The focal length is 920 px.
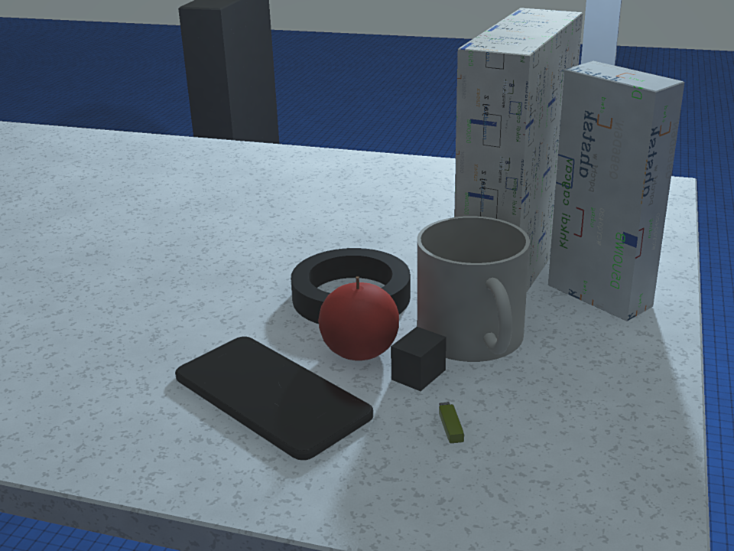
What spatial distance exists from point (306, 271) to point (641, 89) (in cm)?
32.7

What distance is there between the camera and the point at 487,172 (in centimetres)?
76.6

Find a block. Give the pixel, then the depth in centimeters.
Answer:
(418,358), 69.4 centimeters

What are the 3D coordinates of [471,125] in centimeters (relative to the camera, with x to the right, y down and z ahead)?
(8.6, -12.3, 75.3)

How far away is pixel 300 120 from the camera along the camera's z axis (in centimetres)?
400.6

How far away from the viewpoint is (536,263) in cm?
85.2

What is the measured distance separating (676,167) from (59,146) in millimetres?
2694

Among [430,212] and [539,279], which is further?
[430,212]

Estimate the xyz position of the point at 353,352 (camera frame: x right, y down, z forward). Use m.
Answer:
(-0.011, 0.060, 0.721)

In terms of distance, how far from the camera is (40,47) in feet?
17.341

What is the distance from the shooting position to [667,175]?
74.9 cm

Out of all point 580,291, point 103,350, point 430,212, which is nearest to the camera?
point 103,350

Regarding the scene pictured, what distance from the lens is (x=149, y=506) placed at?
601 mm

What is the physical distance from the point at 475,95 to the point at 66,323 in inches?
15.97

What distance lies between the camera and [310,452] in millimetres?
635

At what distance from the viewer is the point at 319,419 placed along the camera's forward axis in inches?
26.18

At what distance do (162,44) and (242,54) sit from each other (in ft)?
9.322

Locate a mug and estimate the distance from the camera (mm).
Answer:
[473,288], 710 mm

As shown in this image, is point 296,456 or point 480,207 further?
point 480,207
